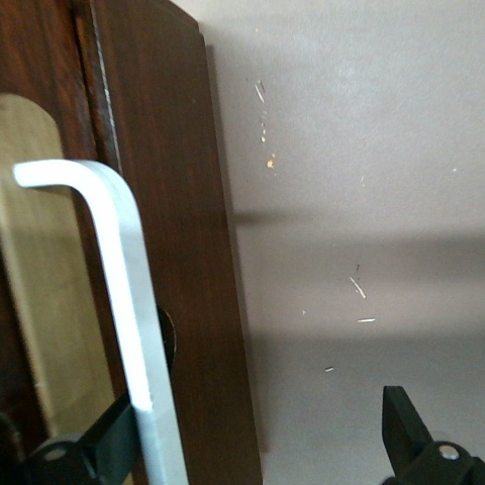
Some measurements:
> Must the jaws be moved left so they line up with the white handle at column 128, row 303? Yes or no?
Yes.
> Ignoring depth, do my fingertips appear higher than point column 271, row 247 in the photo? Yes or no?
No.
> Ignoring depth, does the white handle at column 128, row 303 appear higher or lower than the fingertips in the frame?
Higher.
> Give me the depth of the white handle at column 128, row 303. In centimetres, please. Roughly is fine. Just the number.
12
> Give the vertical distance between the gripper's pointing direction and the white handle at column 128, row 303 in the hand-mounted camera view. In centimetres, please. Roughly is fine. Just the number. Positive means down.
-5
